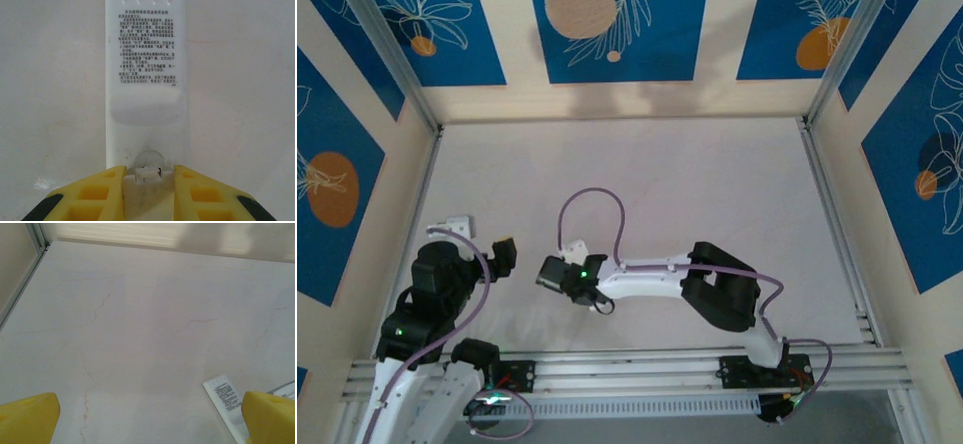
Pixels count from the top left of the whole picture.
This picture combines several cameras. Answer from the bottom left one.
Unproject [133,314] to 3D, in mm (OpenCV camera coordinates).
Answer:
(-33, -44, 421)

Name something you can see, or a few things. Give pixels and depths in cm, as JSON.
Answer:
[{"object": "bench", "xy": [138, 315], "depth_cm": 41.9}]

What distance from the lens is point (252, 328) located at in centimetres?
42.8

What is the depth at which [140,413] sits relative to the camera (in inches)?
11.88

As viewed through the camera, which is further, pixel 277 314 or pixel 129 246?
pixel 129 246

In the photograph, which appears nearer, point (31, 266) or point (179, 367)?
point (179, 367)

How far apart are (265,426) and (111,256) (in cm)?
55.9

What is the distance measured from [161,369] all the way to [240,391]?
0.153 m

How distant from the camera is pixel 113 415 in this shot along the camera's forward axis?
0.297 m

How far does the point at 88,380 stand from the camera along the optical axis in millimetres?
326

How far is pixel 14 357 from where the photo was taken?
1.104 ft

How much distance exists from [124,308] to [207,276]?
0.890 feet

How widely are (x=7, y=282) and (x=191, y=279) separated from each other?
18.92 inches

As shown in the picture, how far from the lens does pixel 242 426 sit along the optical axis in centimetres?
28.8

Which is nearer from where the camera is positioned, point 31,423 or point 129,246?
point 31,423

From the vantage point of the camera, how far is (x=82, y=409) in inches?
11.73

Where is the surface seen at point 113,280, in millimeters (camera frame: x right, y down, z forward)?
(-90, -140, 480)

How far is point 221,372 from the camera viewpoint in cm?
35.7
